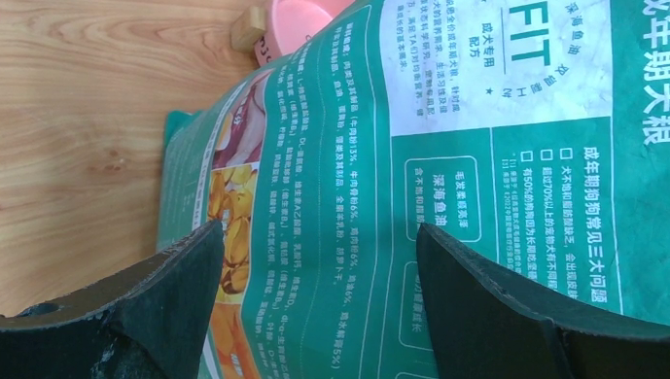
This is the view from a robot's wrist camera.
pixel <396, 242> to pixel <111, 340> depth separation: 7.9 cm
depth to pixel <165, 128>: 32.5 cm
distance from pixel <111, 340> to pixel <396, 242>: 9.9 cm
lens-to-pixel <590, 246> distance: 12.3 cm
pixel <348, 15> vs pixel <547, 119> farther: pixel <348, 15>
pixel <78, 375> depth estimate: 5.9 cm
